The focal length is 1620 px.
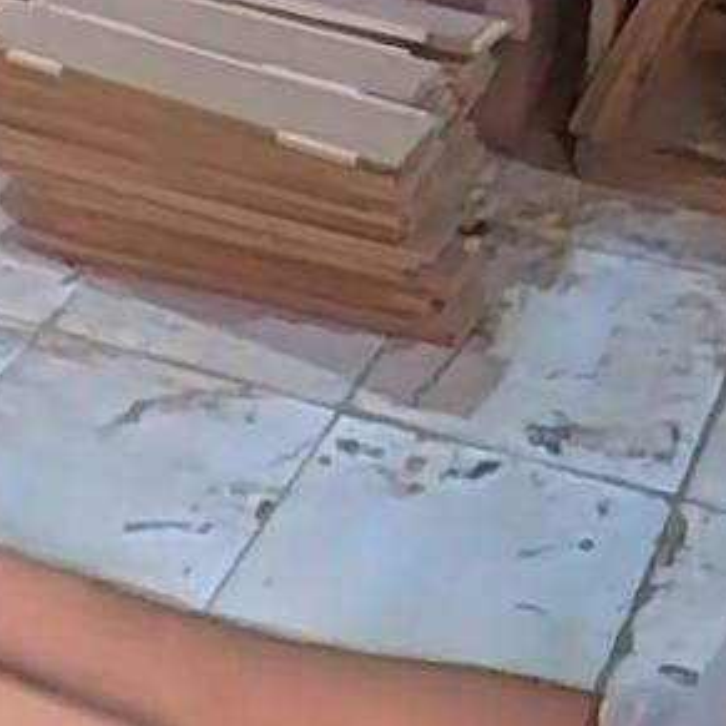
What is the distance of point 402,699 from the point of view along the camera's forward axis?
473mm

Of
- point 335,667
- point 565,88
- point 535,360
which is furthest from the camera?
point 565,88

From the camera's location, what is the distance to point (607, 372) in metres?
1.435

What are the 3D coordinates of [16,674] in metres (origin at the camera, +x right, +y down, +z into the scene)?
(-0.093, 0.084, 0.435)

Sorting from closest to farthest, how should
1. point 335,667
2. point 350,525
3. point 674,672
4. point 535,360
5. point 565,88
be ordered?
point 335,667, point 674,672, point 350,525, point 535,360, point 565,88

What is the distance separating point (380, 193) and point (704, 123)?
19.80 inches

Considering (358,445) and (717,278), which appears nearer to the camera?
(358,445)

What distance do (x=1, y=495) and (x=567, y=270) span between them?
0.579m

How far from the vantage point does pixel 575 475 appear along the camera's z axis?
52.42 inches

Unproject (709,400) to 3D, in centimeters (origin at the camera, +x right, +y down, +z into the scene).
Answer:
(30.3, 3.3, 140.8)

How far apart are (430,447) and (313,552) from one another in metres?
0.147

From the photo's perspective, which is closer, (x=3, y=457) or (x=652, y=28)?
(x=3, y=457)

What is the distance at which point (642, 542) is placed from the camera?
1.267 metres

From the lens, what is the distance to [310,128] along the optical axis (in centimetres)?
132.4

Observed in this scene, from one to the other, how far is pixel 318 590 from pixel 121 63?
0.492 metres

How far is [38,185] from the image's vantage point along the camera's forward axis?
1.527m

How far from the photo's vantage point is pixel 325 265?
56.65 inches

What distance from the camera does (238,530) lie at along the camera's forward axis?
1.308m

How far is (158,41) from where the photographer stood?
144.4cm

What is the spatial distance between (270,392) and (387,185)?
0.213m

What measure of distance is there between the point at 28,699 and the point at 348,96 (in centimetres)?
99.2

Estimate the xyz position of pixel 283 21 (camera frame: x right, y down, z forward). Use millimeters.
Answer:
(-72, -310, 1479)

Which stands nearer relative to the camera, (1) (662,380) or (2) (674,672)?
(2) (674,672)
